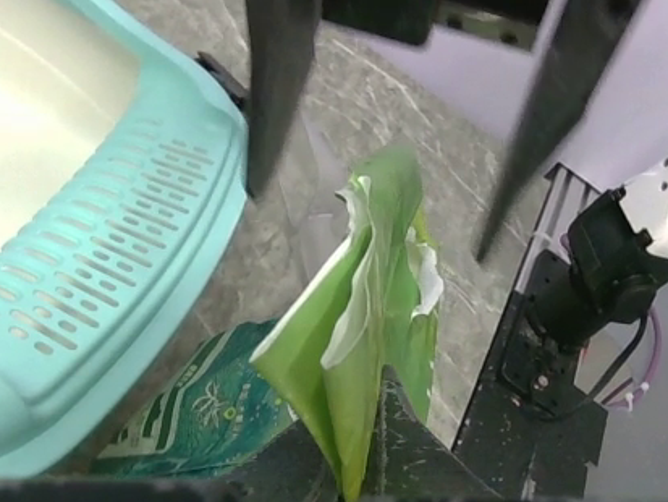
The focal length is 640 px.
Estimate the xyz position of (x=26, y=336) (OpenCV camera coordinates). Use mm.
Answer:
(-127, 36, 274)

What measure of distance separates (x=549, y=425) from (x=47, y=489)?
20.65 inches

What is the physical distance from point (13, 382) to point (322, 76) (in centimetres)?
51.3

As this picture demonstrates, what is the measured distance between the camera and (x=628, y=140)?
749mm

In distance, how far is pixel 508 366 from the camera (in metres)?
0.52

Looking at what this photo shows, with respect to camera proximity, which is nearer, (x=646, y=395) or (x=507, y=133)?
(x=646, y=395)

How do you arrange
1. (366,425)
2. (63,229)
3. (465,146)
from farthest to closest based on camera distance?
(465,146)
(63,229)
(366,425)

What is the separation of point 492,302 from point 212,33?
0.38 meters

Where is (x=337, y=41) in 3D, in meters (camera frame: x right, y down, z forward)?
(0.006, -0.240, 0.752)

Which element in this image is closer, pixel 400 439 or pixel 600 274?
pixel 400 439

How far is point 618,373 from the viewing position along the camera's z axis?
58.5 cm

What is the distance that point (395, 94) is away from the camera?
0.73 metres

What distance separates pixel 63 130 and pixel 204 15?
0.817ft

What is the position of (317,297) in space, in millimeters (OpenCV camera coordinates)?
(-2, 8, 105)

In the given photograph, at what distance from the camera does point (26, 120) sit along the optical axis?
478 mm

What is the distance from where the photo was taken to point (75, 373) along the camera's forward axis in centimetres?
27.3

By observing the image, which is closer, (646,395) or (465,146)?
(646,395)

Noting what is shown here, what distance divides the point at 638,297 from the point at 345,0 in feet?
1.21

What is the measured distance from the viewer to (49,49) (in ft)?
1.48

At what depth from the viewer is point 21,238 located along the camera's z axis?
0.32m

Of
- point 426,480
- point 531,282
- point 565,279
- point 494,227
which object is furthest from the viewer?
point 531,282

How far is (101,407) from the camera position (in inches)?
10.93

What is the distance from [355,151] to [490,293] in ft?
0.63
